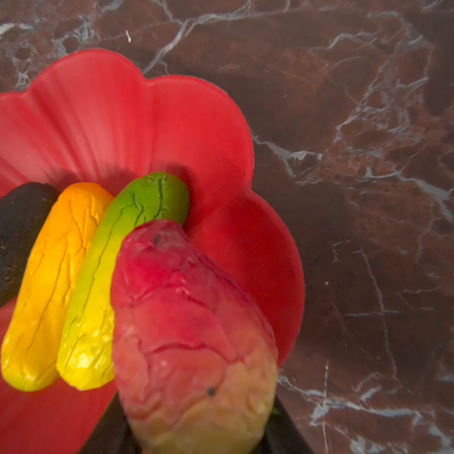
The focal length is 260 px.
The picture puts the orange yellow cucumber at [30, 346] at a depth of 15cm.
